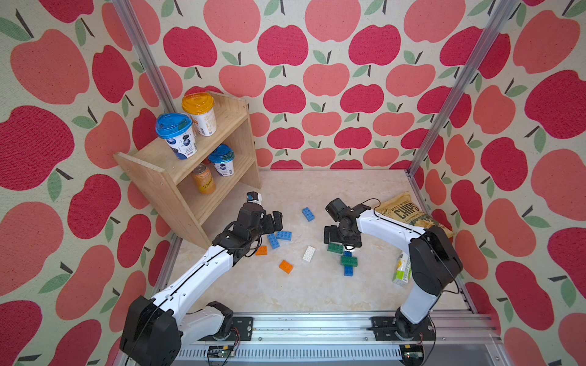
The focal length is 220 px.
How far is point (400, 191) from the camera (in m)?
1.149
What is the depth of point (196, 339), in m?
0.554
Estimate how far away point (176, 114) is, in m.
0.628
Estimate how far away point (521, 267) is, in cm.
66.0
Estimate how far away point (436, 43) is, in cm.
80.7
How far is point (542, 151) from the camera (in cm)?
60.2
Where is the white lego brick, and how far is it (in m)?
(308, 256), 0.904 m
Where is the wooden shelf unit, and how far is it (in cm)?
(193, 194), 85.8 cm
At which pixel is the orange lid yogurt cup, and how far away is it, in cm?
(199, 104), 66.3 cm
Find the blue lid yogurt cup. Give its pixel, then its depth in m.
(177, 128), 0.597 m
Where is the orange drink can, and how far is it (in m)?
(204, 180), 0.799 m
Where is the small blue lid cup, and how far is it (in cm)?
(222, 157), 85.1 cm
